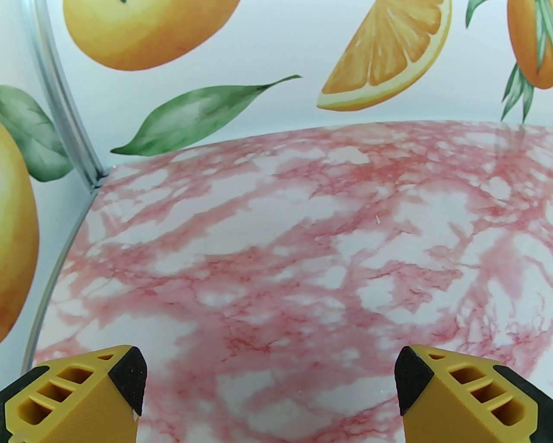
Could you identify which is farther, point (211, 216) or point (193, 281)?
point (211, 216)

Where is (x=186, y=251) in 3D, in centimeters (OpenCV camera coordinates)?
(-7.2, 2.5, 25.1)

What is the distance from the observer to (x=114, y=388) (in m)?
0.068

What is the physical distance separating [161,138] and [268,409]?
39.4 centimetres

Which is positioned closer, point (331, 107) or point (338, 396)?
point (338, 396)

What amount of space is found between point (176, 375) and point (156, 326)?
1.74 inches

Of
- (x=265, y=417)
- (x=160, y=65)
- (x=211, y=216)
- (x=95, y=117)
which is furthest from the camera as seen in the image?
(x=95, y=117)

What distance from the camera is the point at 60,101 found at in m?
0.324

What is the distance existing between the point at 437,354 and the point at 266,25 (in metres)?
0.385

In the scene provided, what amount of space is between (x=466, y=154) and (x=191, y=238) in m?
0.346

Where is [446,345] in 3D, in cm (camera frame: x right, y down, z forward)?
(12.0, 8.2, 15.4)

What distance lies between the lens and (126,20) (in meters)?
0.281

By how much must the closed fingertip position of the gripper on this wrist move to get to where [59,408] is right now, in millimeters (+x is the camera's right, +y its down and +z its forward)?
(-50, 3, -45)

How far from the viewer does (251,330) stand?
189 mm

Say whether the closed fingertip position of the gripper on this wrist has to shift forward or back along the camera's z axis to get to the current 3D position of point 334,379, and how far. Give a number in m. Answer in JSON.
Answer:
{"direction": "forward", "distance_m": 0.064}

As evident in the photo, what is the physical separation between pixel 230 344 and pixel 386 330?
10.5cm

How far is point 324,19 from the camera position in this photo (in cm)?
30.7

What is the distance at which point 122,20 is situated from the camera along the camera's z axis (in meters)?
0.280

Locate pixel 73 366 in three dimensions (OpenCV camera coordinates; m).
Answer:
(-0.061, 0.045, 0.066)

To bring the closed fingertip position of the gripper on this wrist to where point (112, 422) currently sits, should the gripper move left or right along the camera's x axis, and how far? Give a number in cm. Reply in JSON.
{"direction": "left", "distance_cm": 4.3}

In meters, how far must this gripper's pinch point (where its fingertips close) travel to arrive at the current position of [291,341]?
0.095

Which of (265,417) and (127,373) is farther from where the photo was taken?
(265,417)

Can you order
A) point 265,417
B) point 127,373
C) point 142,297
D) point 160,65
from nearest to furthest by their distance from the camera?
point 127,373 < point 265,417 < point 142,297 < point 160,65

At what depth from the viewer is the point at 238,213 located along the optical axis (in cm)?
27.8

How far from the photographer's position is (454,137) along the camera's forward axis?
334 mm

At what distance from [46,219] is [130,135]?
187 mm

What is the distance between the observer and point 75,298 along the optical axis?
0.735ft
